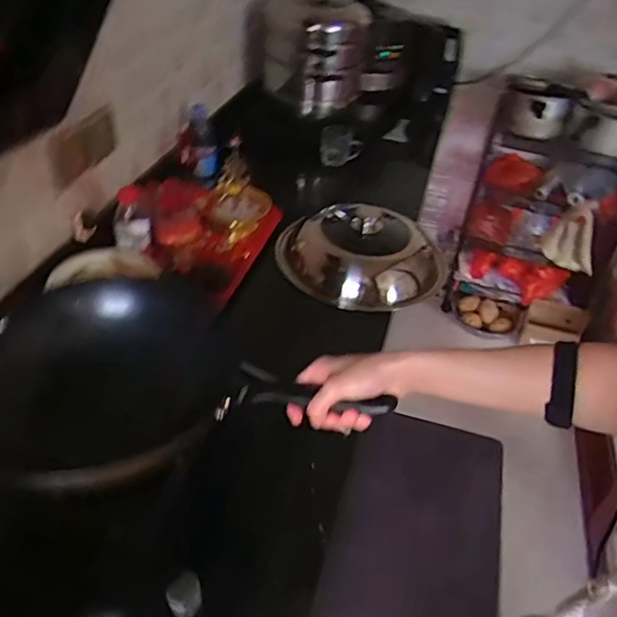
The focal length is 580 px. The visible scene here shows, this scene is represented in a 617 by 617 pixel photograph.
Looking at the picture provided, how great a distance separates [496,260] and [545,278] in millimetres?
201

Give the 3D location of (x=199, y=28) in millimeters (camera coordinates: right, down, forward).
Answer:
(-264, -674, 1393)

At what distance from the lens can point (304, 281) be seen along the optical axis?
121.2 cm

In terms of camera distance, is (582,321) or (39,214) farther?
(582,321)

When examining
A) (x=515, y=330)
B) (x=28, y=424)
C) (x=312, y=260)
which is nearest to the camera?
(x=28, y=424)

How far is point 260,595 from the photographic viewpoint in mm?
1413

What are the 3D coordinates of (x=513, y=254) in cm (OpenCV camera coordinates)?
(83.4, -21.8, 234.8)

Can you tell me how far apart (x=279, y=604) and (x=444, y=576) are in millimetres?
427

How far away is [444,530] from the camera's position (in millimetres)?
1484

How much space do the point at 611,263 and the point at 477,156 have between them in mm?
678

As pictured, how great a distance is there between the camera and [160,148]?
1355 mm

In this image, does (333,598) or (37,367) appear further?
(333,598)

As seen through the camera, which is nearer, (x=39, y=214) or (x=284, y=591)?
(x=39, y=214)

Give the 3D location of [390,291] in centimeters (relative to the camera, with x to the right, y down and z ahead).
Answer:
(17.0, -3.6, 120.7)

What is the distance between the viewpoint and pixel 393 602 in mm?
1471

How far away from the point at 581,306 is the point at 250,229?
160.5 cm

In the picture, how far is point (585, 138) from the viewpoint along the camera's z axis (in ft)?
6.179

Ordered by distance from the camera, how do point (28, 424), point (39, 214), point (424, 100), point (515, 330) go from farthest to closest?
point (515, 330) > point (424, 100) > point (39, 214) > point (28, 424)

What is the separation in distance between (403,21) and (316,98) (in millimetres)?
462

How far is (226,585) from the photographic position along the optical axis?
4.571 feet

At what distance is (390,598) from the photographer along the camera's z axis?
57.92 inches

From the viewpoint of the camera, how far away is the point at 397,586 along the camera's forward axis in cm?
147.7

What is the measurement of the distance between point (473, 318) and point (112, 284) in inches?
71.90
